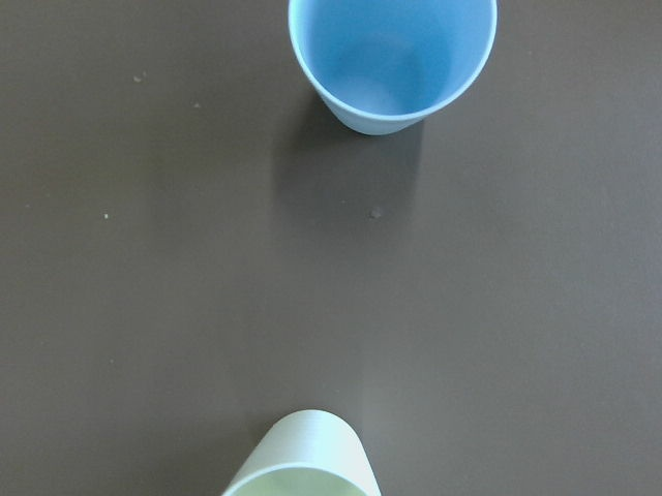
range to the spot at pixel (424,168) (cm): 26
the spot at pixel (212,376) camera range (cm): 27
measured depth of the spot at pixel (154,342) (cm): 27
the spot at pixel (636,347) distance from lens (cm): 26
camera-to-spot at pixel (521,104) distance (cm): 26
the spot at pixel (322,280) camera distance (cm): 26
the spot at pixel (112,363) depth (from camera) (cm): 27
